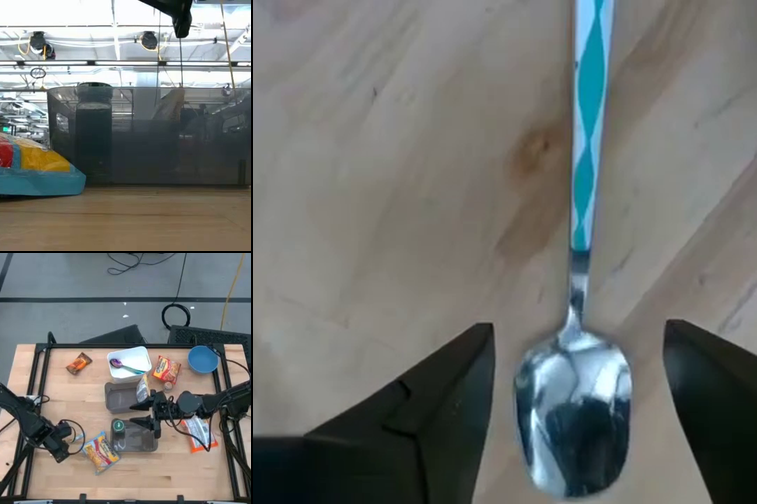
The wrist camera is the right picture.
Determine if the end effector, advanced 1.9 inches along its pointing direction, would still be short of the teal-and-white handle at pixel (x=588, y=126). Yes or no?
no
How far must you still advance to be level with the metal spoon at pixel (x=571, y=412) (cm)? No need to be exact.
1 centimetre from the fingertips.
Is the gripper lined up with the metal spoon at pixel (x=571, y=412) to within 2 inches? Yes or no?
yes
